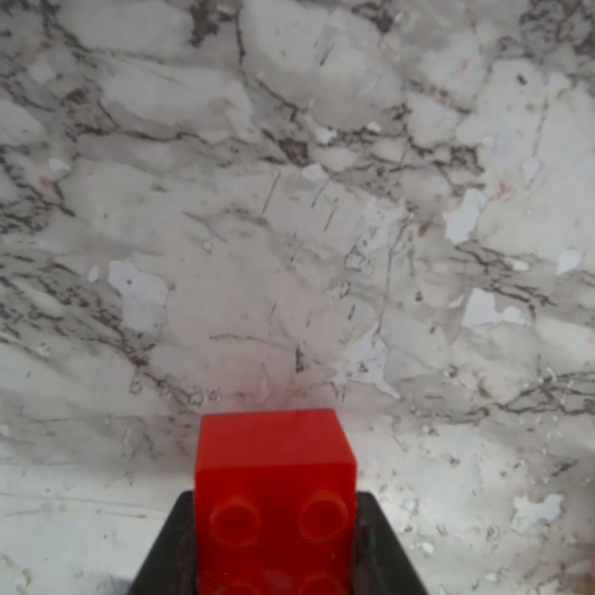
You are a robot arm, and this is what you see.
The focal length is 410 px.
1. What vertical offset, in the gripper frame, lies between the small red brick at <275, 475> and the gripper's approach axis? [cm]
2.2 up
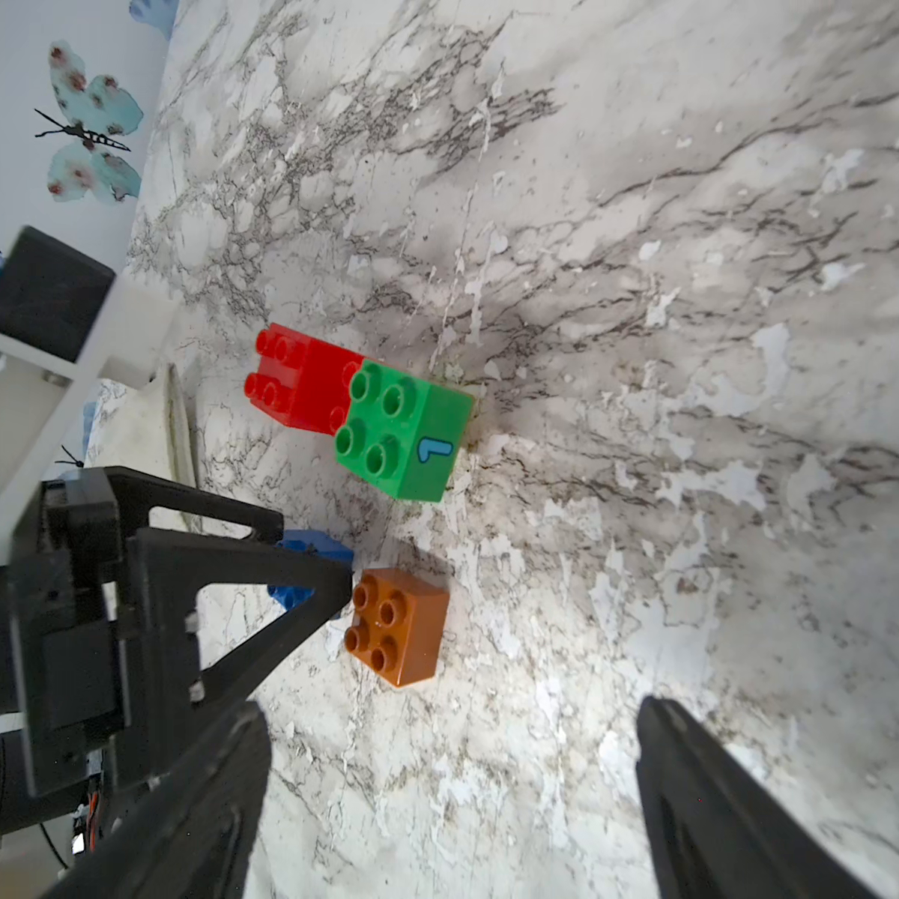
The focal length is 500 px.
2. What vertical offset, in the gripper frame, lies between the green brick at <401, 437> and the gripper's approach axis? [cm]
2.8 up
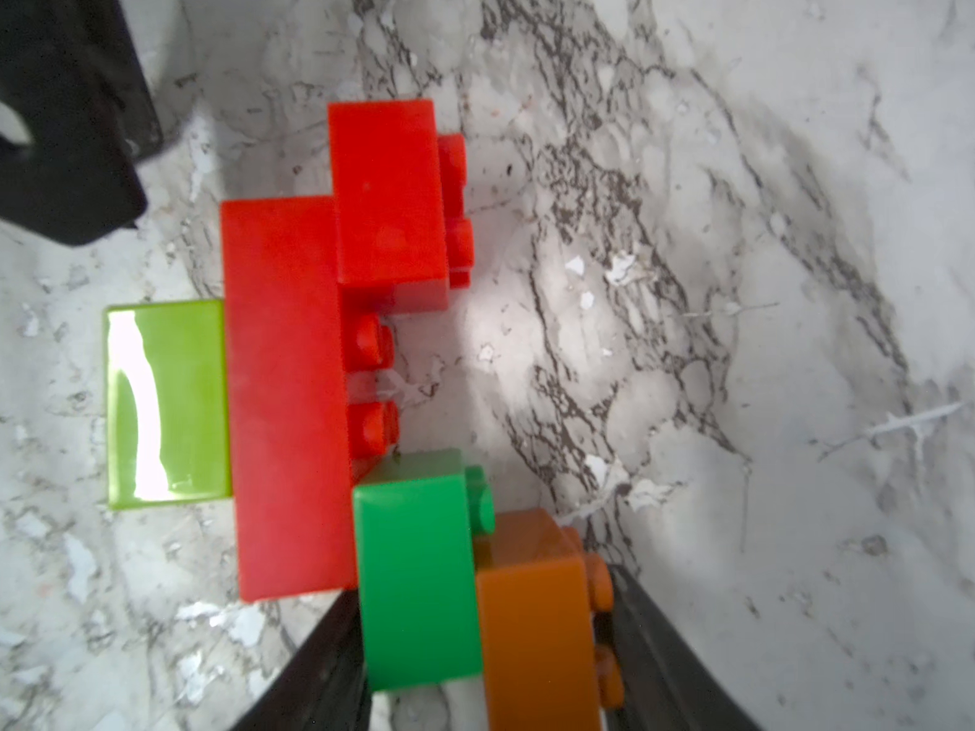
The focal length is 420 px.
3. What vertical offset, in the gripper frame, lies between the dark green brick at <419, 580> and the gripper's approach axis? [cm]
2.6 up
